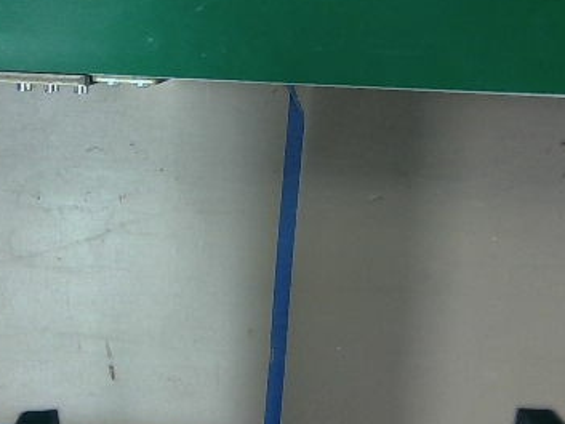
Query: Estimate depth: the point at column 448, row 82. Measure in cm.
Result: ~36.6 centimetres
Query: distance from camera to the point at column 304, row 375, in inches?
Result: ~18.7 inches
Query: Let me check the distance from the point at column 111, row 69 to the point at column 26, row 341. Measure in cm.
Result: ~19.8 centimetres
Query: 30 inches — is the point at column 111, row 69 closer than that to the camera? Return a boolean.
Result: true
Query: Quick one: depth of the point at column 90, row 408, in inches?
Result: ~18.5 inches
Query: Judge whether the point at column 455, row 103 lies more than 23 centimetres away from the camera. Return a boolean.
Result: true
